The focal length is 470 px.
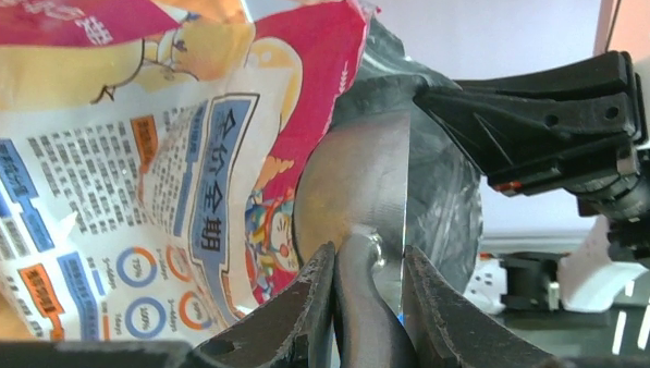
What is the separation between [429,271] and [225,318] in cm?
14.9

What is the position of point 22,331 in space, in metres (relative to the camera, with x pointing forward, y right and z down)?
(0.363, -0.219, 0.108)

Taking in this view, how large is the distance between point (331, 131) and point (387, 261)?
0.192 ft

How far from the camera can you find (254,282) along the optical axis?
0.676 ft

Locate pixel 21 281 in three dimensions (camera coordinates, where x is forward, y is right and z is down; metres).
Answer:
(0.276, -0.167, 0.054)

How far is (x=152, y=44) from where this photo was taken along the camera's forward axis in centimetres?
23.9

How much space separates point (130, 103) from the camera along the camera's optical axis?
0.819 ft

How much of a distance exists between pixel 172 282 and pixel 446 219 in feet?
0.58

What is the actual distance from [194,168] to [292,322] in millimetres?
166

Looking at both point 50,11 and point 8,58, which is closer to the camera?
point 8,58

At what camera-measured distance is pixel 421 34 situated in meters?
0.71

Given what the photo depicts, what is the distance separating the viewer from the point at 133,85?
0.799 feet

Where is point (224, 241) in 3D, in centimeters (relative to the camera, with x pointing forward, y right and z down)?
(21.7, -4.4, 2.6)

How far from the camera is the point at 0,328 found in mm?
350

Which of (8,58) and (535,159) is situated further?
(535,159)

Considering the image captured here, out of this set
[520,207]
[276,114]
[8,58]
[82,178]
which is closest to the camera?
[276,114]

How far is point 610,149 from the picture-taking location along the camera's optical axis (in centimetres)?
26.4

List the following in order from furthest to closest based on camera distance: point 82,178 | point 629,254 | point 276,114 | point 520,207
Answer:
point 520,207
point 629,254
point 82,178
point 276,114

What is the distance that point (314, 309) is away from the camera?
9.1 centimetres

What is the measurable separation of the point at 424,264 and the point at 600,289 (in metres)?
0.48

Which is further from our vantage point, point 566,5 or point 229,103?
point 566,5

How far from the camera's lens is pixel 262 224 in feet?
0.65

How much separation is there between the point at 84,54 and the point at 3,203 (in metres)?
0.09
